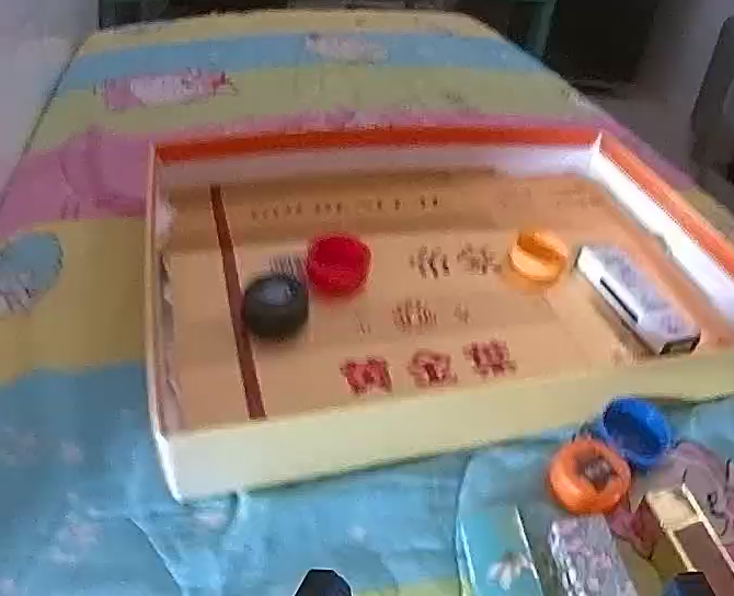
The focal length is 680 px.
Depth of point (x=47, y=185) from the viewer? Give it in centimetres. Around 40.6 cm.
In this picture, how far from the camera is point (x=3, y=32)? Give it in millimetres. Roughly 412 mm.
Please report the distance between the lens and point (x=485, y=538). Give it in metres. Roughly 0.211 m from the viewpoint.
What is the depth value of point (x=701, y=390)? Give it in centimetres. The camera is 27.5 cm from point (x=701, y=390).
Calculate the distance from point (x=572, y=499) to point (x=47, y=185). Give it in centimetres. Straight line: 36.8 cm.
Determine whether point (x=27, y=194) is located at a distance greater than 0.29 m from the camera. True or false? true
